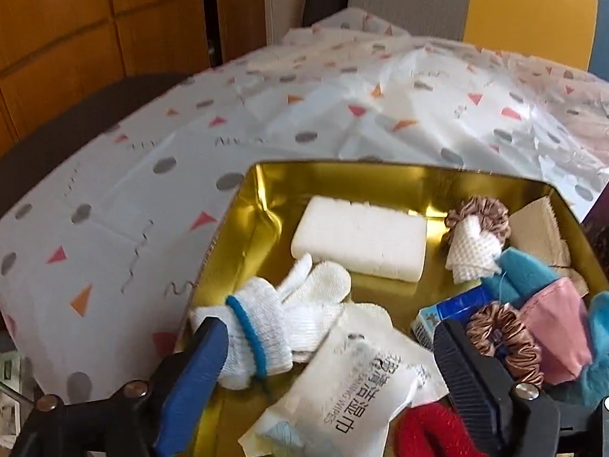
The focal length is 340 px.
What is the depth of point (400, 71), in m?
0.504
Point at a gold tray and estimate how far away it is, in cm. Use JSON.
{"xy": [245, 205], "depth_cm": 26.4}
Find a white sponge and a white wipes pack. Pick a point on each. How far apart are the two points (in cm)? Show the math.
White sponge: pixel (360, 237), depth ≈ 24.8 cm
White wipes pack: pixel (338, 412), depth ≈ 14.5 cm
Offset across the image ≈ 8.5 cm
Depth offset = 24.8 - 14.5 = 10.3 cm
Distance = sqrt(offset across the image^2 + depth offset^2) = sqrt(8.5^2 + 10.3^2) = 13.4 cm
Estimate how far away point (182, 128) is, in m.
0.434
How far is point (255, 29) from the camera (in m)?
1.250
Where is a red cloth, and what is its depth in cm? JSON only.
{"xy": [442, 444], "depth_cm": 14.6}
